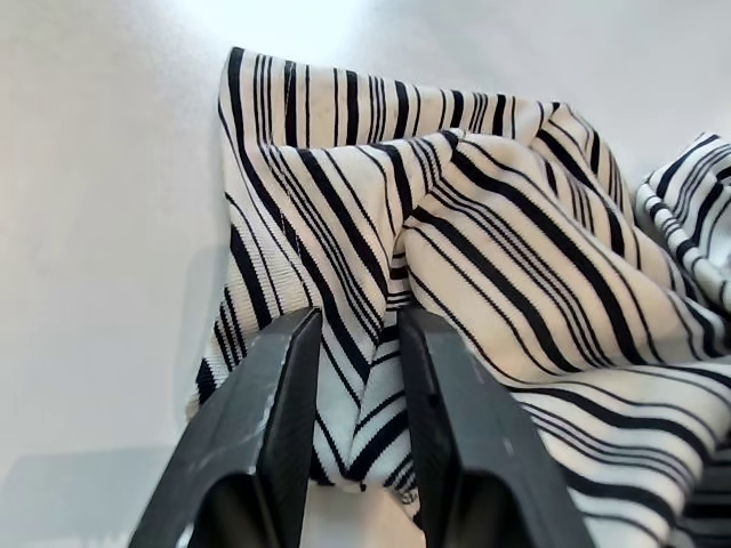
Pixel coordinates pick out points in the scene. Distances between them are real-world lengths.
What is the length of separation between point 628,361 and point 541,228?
48 millimetres

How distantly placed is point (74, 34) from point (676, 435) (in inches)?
8.38

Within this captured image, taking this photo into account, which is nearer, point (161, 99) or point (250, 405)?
point (250, 405)

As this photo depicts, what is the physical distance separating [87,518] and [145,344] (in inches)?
1.67

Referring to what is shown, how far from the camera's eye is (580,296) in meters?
0.105

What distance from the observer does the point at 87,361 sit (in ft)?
0.294

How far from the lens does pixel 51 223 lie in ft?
0.310

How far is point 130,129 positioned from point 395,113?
0.086m

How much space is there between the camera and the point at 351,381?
0.321ft

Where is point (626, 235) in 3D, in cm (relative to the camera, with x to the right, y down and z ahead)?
(9.2, -2.1, 12.2)

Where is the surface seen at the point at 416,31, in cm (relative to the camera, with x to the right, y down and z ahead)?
(2.3, -11.9, 15.6)

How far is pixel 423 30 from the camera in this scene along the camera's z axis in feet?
0.517

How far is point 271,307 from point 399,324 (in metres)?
0.036

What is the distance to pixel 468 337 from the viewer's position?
105mm

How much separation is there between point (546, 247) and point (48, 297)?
142mm

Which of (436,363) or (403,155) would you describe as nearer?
(436,363)

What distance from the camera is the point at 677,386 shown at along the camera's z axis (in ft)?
0.297

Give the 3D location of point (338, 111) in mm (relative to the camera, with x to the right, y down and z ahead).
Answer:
(-9, -61, 116)

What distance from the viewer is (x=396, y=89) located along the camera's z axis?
12.4 centimetres

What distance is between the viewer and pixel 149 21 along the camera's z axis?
122 millimetres
